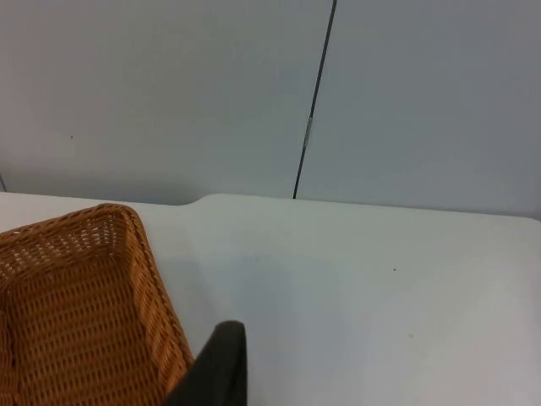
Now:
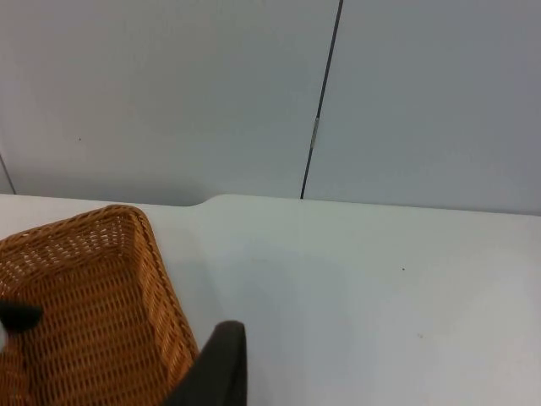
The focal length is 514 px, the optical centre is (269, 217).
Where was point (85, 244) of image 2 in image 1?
[76, 243]
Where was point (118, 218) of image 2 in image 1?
[110, 217]
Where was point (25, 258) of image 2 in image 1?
[16, 256]
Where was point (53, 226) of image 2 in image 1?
[44, 224]
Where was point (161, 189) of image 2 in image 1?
[154, 188]
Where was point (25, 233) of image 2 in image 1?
[16, 231]
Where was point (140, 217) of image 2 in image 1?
[132, 216]
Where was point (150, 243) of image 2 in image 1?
[142, 242]
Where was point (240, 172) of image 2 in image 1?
[233, 171]
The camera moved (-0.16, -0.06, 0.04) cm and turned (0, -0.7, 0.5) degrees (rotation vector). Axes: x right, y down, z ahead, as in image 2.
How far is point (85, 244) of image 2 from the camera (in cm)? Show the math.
Match in image 1: (76, 243)
Lens distortion: small
Corrected for the turn = (76, 243) rotated by (0, 0.7, -0.5) degrees = (83, 245)
Disparity in x = 83 - 85 = -2 px, too small to triangulate
Depth by eye ≈ 59.9 cm
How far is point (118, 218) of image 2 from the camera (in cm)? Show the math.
Match in image 1: (110, 217)
Lens distortion: small
Corrected for the turn = (110, 217) rotated by (0, 0.7, -0.5) degrees = (117, 218)
Disparity in x = 117 - 118 = -1 px, too small to triangulate
Depth by eye ≈ 59.9 cm
